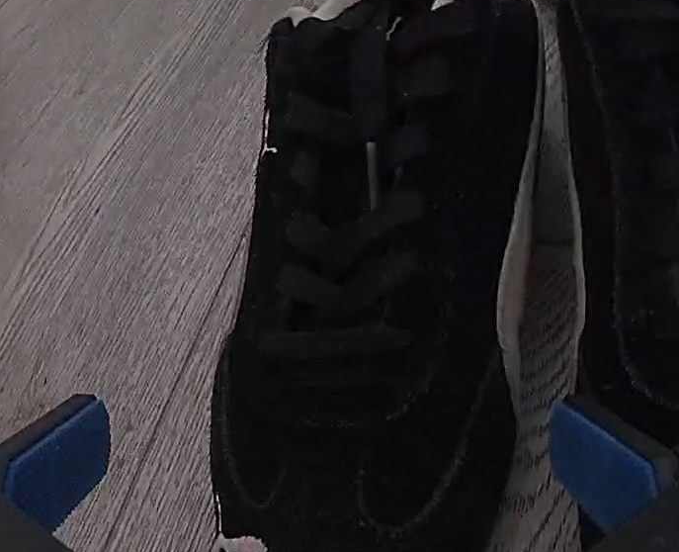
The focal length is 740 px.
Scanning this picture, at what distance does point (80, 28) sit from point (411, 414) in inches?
16.60

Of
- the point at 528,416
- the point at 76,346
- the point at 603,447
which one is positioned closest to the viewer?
the point at 603,447

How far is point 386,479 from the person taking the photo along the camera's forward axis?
17.1 centimetres

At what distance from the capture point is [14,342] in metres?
0.297

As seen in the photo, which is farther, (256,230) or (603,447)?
(256,230)

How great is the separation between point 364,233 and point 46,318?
174 millimetres

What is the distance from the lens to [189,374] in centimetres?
25.8

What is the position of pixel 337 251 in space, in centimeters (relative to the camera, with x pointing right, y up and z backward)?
(-0.1, 0.6, -19.1)

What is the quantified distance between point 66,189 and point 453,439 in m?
0.255

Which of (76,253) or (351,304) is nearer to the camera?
(351,304)

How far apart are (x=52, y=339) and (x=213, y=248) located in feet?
0.254

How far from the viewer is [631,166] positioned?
0.167 m

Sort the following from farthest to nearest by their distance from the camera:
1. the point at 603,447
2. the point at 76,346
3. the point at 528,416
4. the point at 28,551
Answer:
the point at 76,346 → the point at 528,416 → the point at 603,447 → the point at 28,551

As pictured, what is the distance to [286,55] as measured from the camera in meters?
0.211

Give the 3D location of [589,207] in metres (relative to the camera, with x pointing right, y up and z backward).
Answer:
(0.064, 0.017, -0.184)

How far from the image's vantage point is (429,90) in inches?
7.38

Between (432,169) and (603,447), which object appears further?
(432,169)

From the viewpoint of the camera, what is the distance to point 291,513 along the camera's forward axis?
17.8 cm

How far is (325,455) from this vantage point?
17.9cm

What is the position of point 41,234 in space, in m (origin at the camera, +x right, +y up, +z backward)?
(-0.142, 0.018, -0.338)

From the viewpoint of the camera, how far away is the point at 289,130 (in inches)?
8.18

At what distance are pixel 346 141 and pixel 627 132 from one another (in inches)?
2.87

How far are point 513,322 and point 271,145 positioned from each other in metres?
0.086
